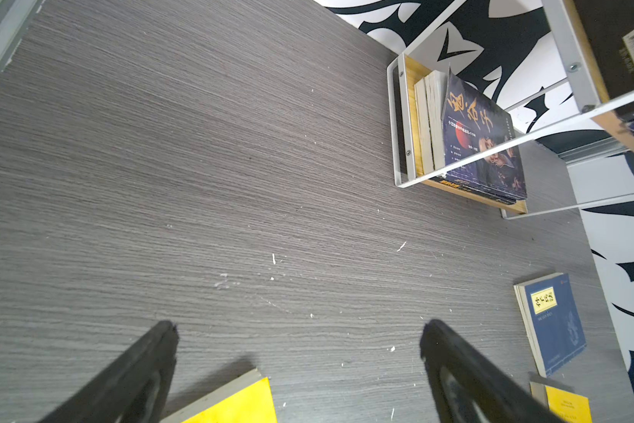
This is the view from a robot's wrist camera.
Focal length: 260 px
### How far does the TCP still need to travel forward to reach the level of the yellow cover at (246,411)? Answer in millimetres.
45

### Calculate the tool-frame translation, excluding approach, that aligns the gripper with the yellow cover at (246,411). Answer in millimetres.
39 to the left / 144 down

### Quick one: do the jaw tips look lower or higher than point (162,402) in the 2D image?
higher

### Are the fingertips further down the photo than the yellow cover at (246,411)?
no

